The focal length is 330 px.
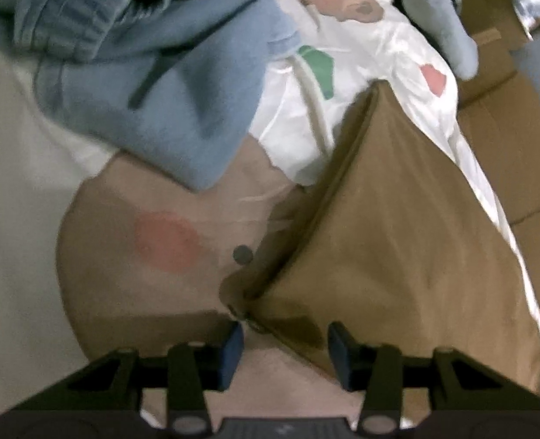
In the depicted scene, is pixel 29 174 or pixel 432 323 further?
pixel 432 323

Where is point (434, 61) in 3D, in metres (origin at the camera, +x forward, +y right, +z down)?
(0.437, 0.265, -0.270)

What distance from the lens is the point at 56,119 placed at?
138 millimetres

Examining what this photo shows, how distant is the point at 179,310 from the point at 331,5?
453mm

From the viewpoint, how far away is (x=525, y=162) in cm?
54.2

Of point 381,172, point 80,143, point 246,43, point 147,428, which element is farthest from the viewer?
point 381,172

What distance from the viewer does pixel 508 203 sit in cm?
58.8

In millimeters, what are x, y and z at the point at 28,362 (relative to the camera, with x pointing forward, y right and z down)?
(93, -99, 54)

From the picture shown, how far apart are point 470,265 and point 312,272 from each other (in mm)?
242

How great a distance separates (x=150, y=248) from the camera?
0.146m

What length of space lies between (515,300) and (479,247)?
13.9 centimetres

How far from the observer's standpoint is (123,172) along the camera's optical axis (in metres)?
0.154

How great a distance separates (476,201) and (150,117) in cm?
42.3

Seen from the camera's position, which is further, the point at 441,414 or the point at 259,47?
the point at 259,47

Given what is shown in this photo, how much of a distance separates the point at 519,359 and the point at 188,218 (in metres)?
0.488

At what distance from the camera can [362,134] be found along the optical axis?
0.257 meters

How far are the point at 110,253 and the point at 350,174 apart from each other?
16.0cm

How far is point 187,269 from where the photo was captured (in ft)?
0.502

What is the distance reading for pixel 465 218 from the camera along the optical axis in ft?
1.119

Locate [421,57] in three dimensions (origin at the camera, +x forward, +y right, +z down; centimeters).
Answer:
(42.2, 23.2, -26.2)

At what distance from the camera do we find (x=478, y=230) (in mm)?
355

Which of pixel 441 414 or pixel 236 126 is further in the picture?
pixel 236 126

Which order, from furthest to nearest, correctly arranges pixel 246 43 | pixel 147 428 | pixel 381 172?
pixel 381 172
pixel 246 43
pixel 147 428
